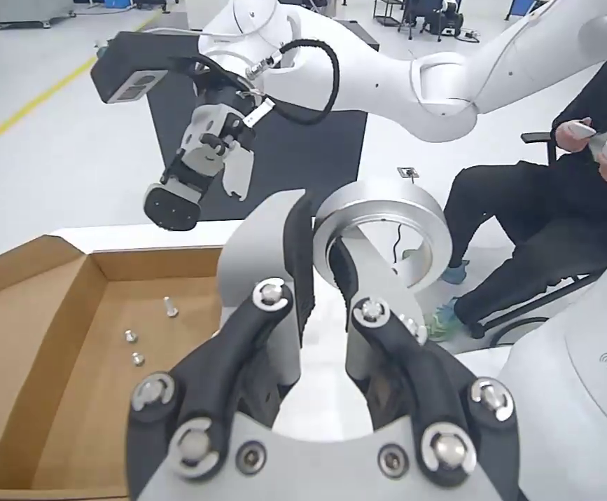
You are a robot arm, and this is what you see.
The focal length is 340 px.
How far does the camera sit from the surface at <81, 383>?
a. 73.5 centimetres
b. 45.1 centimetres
b
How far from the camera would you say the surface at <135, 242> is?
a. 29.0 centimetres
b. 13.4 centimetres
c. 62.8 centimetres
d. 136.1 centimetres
c
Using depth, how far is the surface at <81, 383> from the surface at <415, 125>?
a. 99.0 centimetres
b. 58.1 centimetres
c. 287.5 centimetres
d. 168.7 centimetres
b
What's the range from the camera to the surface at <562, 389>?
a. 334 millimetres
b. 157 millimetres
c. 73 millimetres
a
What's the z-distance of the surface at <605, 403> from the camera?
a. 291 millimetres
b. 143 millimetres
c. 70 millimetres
a
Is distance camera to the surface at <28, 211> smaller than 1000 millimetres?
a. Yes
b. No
b
